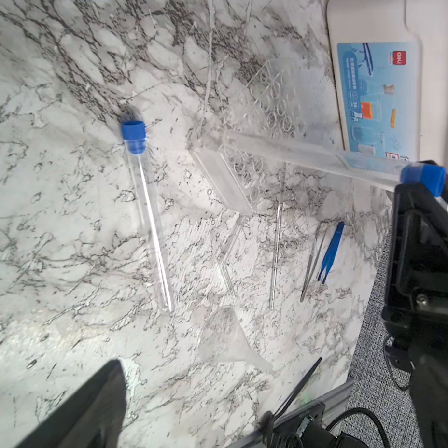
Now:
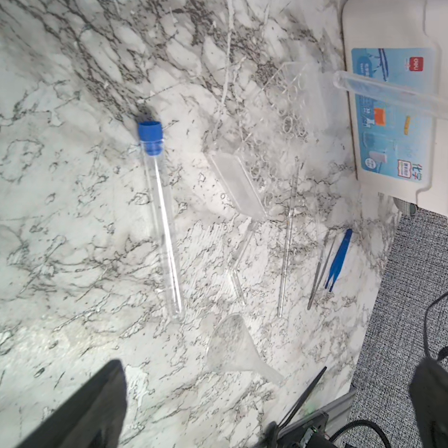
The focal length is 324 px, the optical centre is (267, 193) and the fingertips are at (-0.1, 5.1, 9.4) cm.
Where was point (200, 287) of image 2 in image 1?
[189, 280]
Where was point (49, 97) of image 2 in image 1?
[32, 100]
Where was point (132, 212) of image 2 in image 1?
[117, 209]
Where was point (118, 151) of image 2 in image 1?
[102, 150]
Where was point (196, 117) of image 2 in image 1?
[179, 115]
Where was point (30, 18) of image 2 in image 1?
[10, 24]
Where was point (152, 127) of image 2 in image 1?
[135, 126]
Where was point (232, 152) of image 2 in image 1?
[216, 149]
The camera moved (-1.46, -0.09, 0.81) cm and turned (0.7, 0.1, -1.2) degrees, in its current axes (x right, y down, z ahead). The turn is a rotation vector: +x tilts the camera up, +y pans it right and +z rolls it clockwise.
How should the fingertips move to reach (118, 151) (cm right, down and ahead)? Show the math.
In image 1: (102, 150)
Lens distortion: small
Corrected for the turn = (102, 150) rotated by (-0.7, -0.1, 1.2) degrees = (102, 151)
Parallax in x = 102 - 118 = -16 px
Pixels from centre = 102 - 267 = -165 px
Depth = (focal length * move right - pixels from centre * move ahead) / parallax = (324 * (-1.46) - (-165) * 0.81) / (-16) = (-473.04 - (-133.65)) / (-16) = -339.39 / (-16) = 21.2 cm
Right of the camera ~ -9.8 cm
Down from the camera ~ -2.6 cm
Offset = (right, down, depth) - fingertips = (-9.8, -2.6, 21.2) - (-0.1, 5.1, 9.4) = (-9.7, -7.7, 11.8) cm
If I closed now, would that point be between the fingertips? no
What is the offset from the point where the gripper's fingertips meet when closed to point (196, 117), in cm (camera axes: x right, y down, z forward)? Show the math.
In image 1: (179, 115)
Lens distortion: small
Corrected for the turn = (179, 115) rotated by (-0.7, -0.1, 1.2) degrees = (180, 117)
Parallax in x = 180 - 196 = -16 px
Pixels from centre = 180 - 267 = -87 px
Depth = (focal length * move right - pixels from centre * move ahead) / parallax = (324 * (-1.46) - (-87) * 0.81) / (-16) = (-473.04 - (-70.47)) / (-16) = -402.57 / (-16) = 25.2 cm
Right of the camera ~ -5.5 cm
Down from the camera ~ -5.6 cm
Offset = (right, down, depth) - fingertips = (-5.5, -5.6, 25.2) - (-0.1, 5.1, 9.4) = (-5.4, -10.7, 15.8) cm
If I closed now, would that point be between the fingertips? no
